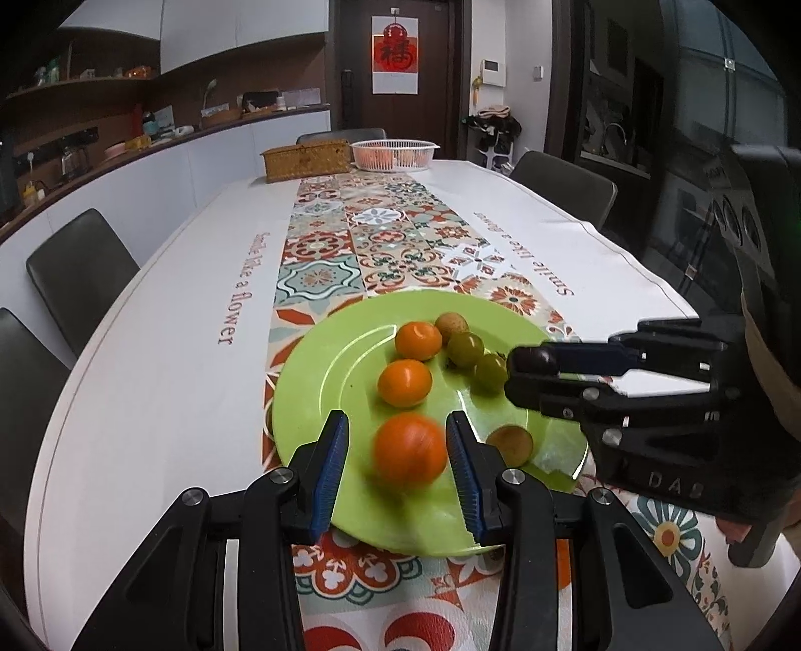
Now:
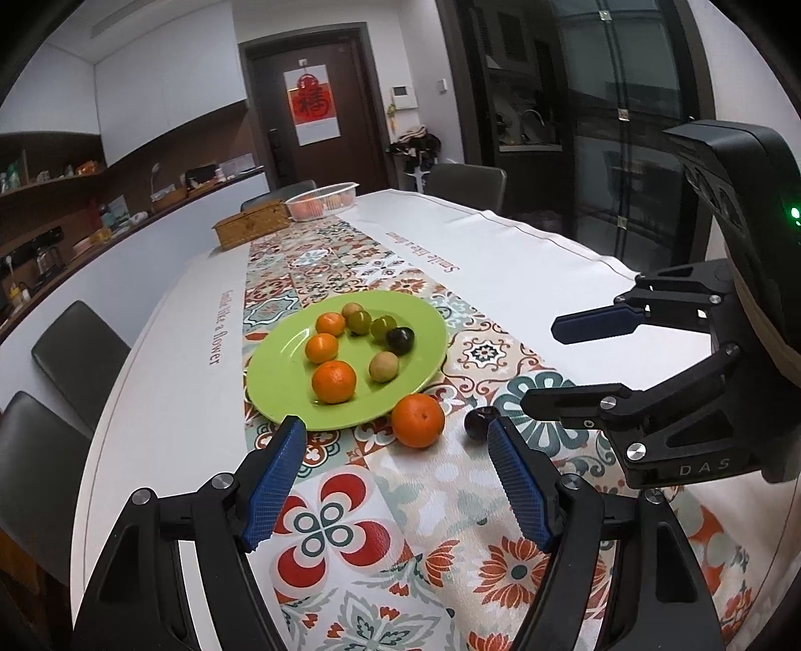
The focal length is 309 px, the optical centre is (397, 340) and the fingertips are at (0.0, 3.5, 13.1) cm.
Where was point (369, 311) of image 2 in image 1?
[480, 335]
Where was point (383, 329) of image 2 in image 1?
[500, 373]
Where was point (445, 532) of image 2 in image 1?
out of view
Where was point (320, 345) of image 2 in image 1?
[407, 381]
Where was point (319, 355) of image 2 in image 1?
[401, 396]
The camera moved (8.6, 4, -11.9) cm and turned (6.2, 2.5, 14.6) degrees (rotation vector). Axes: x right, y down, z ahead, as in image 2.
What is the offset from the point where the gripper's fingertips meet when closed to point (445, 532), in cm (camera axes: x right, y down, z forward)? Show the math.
In image 1: out of view, so can't triangulate
Depth ≈ 16.8 cm
Right of the camera ≈ 3.1 cm
Down from the camera ≈ 12.3 cm
From the fingertips = (right, down, depth) - fingertips = (3.1, 12.3, 16.8) - (0.0, 3.5, 13.1) = (3.1, 8.8, 3.7) cm
Between the fingers? no
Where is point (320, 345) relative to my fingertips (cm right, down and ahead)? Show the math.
In image 1: (407, 381)
Lens distortion: small
Corrected for the turn = (407, 381) rotated by (-6.2, -2.5, -14.6) degrees = (408, 413)
Parallax in x = 408 - 320 = 88 px
Pixels from centre = 408 - 397 = 11 px
Depth = (focal length × move right - pixels from centre × move ahead) / parallax = (309 × 8.6 - 11 × (-11.9)) / 88 = (2657.4 - (-130.9)) / 88 = 2788.3 / 88 = 31.7 cm
Right of the camera = (x - centre x) × depth / focal length = (320 - 397) × 31.7 / 309 = -7.9 cm
Down from the camera = (y - centre y) × depth / focal length = (345 - 340) × 31.7 / 309 = 0.5 cm
From the fingertips = (right, down, depth) - fingertips = (-7.9, 0.5, 31.7) - (0.0, 3.5, 13.1) = (-7.9, -3.0, 18.6) cm
Between the fingers? no
